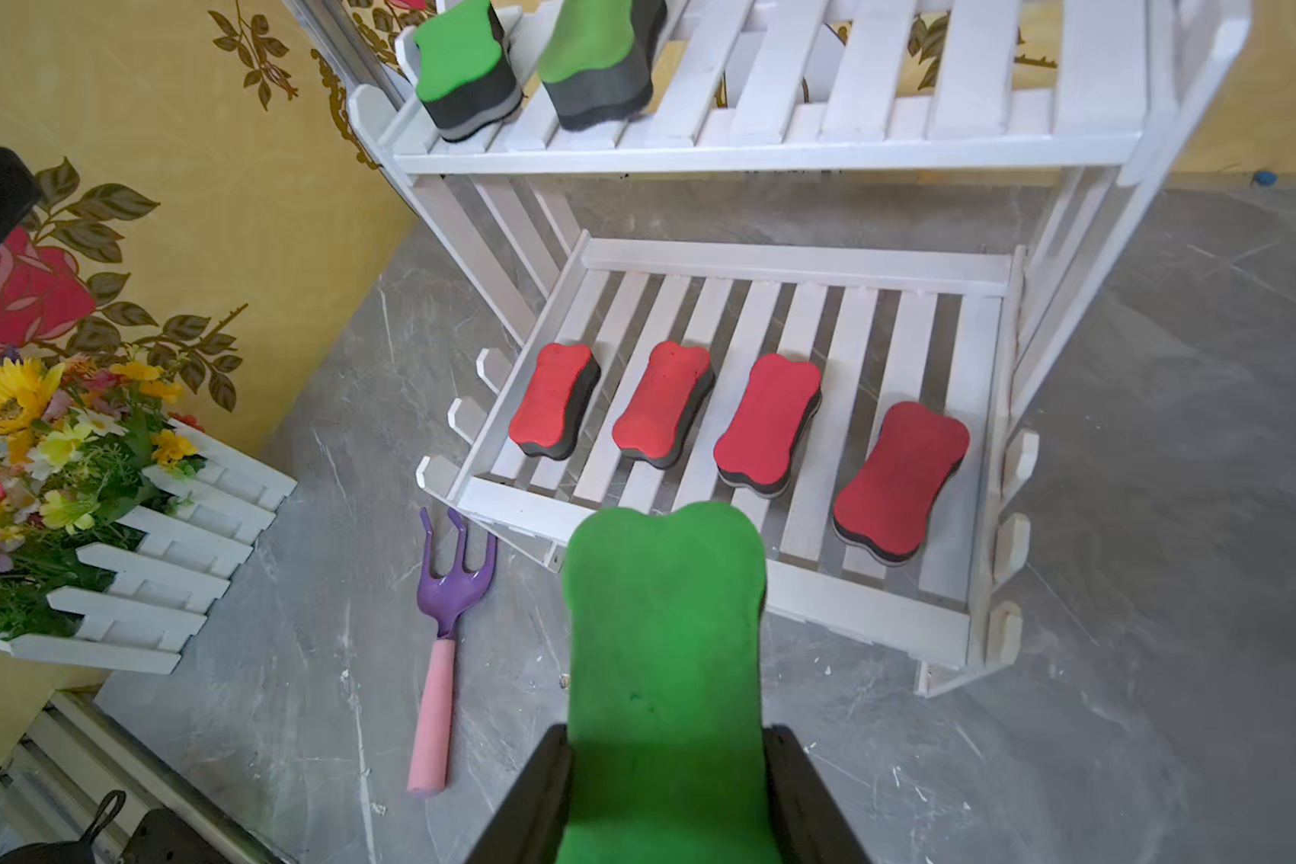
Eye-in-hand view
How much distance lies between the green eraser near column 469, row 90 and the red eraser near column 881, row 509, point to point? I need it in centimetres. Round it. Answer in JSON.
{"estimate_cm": 24}
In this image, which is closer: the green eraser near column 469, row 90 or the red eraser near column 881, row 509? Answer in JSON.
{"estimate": "green eraser"}
